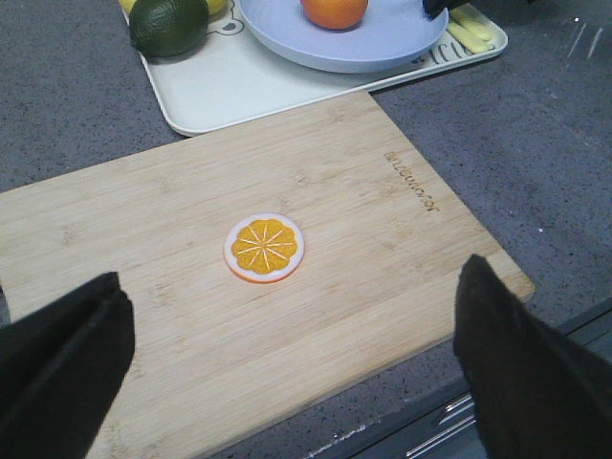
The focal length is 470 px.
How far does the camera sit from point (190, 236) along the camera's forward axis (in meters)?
0.34

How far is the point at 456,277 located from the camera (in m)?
0.32

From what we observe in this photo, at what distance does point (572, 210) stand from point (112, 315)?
15.03 inches

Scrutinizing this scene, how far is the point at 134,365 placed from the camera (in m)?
0.28

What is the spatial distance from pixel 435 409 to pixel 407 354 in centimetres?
4.7

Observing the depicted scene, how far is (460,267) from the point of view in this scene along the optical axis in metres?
0.33

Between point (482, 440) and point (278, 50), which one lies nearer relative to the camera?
point (482, 440)

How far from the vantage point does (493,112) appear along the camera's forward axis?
1.467ft

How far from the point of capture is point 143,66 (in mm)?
490

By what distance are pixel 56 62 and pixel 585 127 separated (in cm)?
52.3

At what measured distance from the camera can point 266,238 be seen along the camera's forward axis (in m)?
0.34

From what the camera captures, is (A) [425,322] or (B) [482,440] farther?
(A) [425,322]

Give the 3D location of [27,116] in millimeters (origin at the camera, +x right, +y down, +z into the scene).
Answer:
(-259, -85, 439)

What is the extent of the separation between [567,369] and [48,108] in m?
0.48

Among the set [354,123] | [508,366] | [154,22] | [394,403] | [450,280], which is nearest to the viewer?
[508,366]

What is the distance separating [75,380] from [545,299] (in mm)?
325

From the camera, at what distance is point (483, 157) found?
0.41 metres

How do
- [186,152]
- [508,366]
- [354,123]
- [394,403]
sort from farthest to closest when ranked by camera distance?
[354,123], [186,152], [394,403], [508,366]

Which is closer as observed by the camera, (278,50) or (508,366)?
(508,366)

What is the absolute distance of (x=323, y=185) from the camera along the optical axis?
37.5cm

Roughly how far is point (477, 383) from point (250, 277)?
23.4cm

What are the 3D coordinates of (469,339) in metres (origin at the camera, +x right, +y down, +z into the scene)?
(0.034, 0.027, 0.098)

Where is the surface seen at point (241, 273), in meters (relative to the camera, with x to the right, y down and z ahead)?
(-0.044, 0.044, 0.318)
